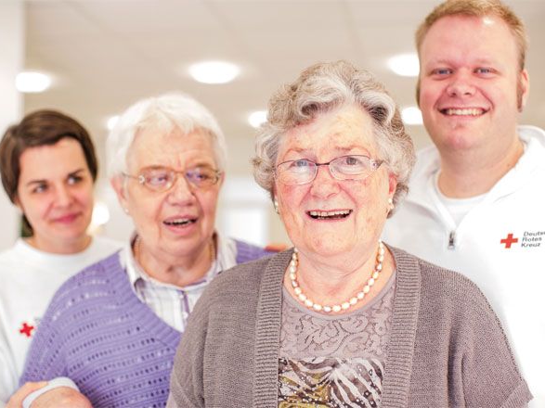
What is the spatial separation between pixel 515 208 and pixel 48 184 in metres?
1.64

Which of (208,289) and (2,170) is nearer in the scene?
(208,289)

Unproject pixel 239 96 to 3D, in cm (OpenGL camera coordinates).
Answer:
(-30, 98, -660)

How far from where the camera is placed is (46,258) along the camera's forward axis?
2.67 m

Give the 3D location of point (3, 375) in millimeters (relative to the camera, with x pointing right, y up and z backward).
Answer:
(-854, -543, -2294)

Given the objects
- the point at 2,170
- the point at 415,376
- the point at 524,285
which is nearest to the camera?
the point at 415,376

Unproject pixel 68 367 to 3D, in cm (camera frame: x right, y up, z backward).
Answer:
(-59, -47, -208)

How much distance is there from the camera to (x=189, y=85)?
20.2 feet

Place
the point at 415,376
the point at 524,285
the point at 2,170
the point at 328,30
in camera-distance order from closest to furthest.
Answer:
the point at 415,376 → the point at 524,285 → the point at 2,170 → the point at 328,30

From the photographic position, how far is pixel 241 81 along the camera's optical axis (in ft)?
19.5

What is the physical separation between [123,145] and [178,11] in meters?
2.19

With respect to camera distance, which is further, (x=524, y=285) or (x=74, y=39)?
(x=74, y=39)

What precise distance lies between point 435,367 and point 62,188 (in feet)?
5.35

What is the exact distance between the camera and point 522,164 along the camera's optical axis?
207 centimetres

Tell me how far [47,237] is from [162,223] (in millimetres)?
749

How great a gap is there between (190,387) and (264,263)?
34cm

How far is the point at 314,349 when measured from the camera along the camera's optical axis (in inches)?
62.1

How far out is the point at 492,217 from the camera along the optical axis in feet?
6.72

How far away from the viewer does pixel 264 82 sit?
5988mm

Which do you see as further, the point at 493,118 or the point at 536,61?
the point at 536,61

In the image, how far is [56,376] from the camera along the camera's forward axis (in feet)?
6.87

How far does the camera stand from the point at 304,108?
1.58m

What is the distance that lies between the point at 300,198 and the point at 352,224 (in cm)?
13
